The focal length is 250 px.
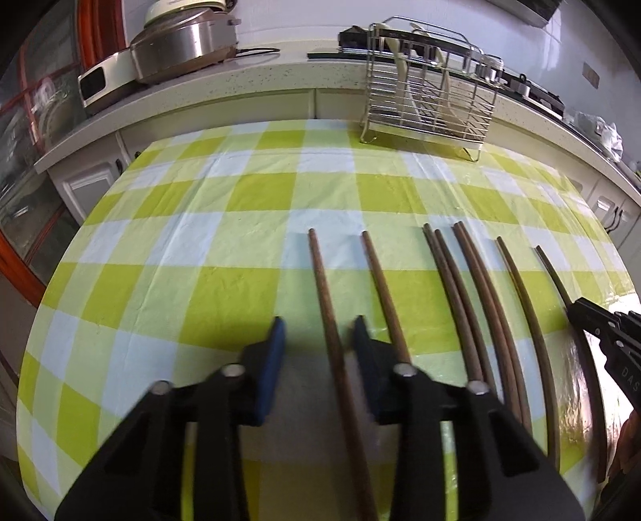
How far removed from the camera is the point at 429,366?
11.7 cm

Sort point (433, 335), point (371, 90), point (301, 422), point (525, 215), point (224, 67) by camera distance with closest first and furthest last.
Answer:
point (301, 422), point (433, 335), point (525, 215), point (371, 90), point (224, 67)

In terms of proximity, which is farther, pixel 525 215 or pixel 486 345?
pixel 525 215

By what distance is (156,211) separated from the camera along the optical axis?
20.3cm

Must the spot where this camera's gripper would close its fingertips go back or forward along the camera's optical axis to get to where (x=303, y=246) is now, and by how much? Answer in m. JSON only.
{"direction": "forward", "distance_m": 0.039}

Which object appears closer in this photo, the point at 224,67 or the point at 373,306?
the point at 373,306

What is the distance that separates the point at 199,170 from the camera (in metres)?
0.24

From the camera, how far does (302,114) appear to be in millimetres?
324

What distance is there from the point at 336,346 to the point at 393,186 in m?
0.16

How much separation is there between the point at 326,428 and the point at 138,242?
0.679 ft

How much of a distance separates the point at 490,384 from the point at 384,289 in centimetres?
8.9

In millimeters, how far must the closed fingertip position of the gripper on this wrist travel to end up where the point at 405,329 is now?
49

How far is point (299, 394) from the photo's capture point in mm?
110

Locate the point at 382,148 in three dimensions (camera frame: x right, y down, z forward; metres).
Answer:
(0.075, -0.137, 0.266)

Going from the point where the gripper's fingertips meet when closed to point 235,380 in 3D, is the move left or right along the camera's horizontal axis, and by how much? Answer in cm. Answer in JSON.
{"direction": "left", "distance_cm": 2.8}

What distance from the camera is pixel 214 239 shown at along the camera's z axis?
6.92 inches

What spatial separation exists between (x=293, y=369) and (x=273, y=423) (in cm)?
3.0

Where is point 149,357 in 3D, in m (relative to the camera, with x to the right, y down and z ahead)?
(-0.104, 0.057, 0.117)

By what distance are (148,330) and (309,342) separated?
105 mm

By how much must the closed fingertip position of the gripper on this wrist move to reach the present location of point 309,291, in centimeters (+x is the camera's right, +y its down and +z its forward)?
(-0.6, -1.8, 1.7)

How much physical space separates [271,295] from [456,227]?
0.15 metres

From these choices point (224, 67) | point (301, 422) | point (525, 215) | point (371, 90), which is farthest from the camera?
point (224, 67)

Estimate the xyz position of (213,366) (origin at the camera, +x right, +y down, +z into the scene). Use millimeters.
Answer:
(-57, 56, 118)

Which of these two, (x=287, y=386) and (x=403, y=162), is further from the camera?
(x=403, y=162)

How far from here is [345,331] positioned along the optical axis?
5.18 inches

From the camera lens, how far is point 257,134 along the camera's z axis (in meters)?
0.30

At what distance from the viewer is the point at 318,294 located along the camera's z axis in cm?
14.6
